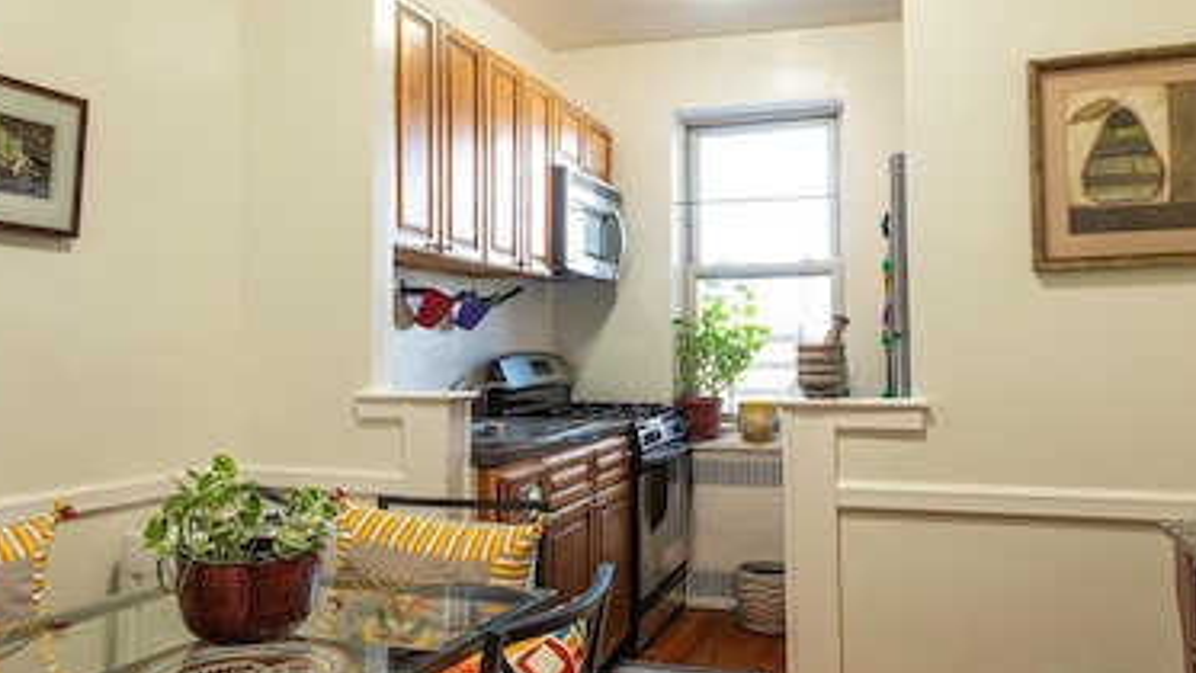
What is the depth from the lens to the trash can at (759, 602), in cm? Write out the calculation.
Opposite edges: (759, 560), (759, 633)
True size across the view ≈ 31.5 cm
Apparent size = 633 - 560 = 73 px
Focal length ≈ 970 px
Depth = focal length × true size / apparent size = 970 × 31.5 / 73 = 418.6 cm
